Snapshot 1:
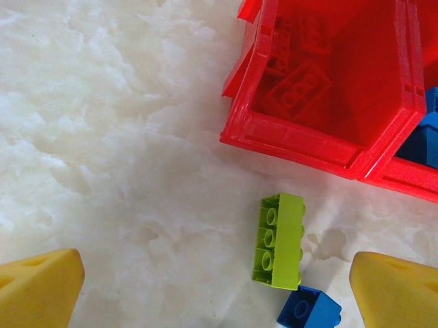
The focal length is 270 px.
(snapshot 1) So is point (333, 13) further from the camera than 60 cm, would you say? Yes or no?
No

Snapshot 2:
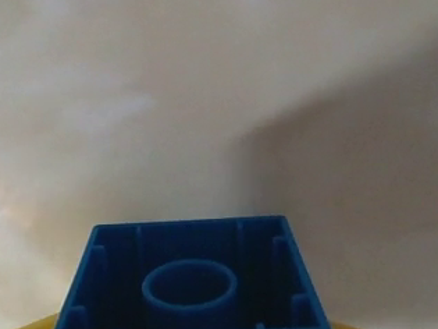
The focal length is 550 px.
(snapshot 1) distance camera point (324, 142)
19.8 cm

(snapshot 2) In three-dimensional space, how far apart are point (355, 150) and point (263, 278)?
2.7 cm

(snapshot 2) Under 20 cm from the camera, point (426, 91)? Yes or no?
Yes

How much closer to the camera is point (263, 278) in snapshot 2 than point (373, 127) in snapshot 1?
11.1 cm

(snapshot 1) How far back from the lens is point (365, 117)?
21.3 cm

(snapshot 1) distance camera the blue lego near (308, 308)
18.1 cm

